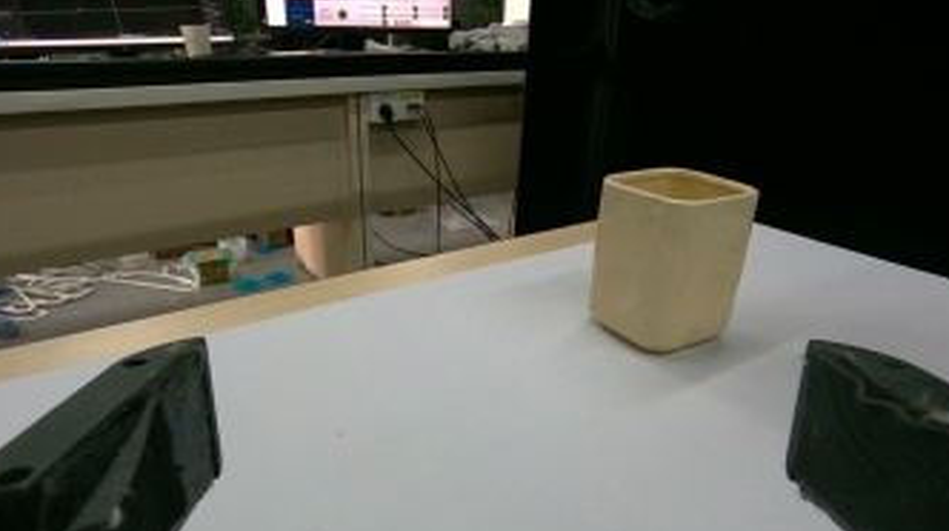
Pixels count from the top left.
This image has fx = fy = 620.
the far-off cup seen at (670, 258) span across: 9.9 centimetres
